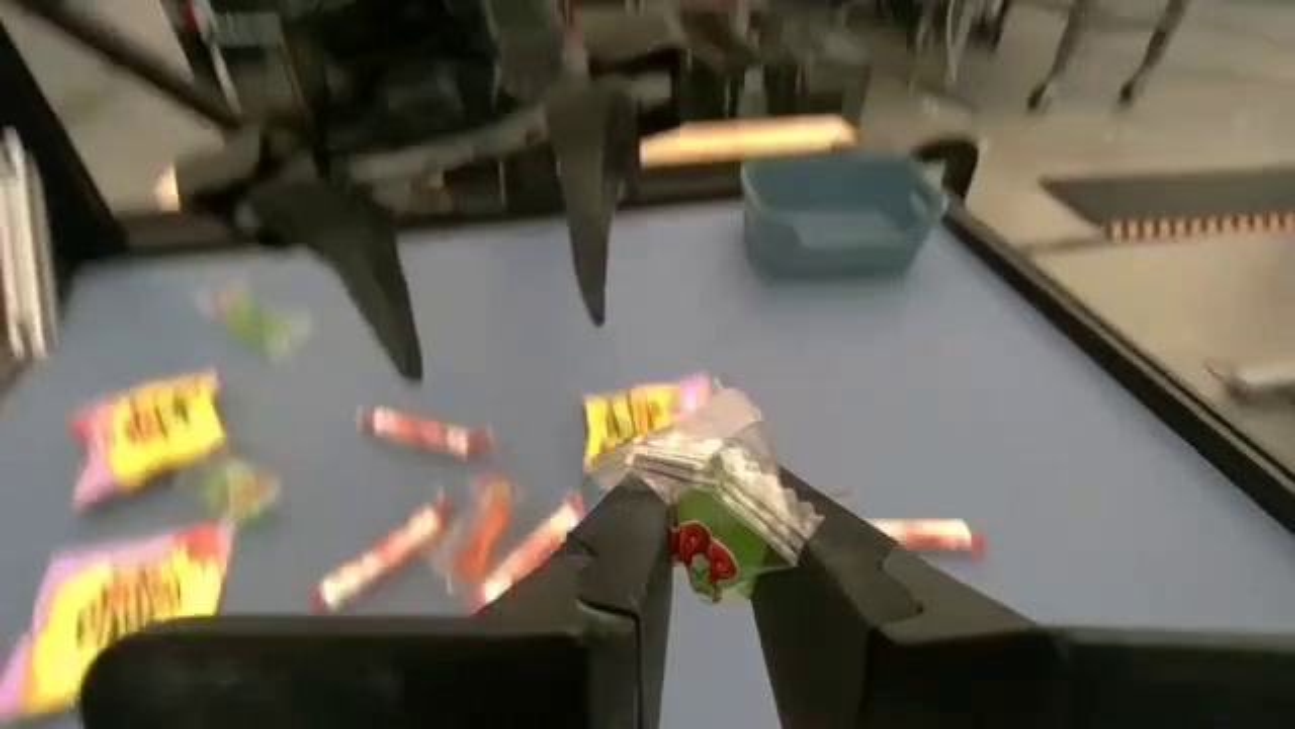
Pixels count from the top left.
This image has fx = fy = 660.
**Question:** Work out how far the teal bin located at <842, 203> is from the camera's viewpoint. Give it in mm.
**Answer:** 586

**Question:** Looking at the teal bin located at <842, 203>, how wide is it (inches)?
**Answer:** 6

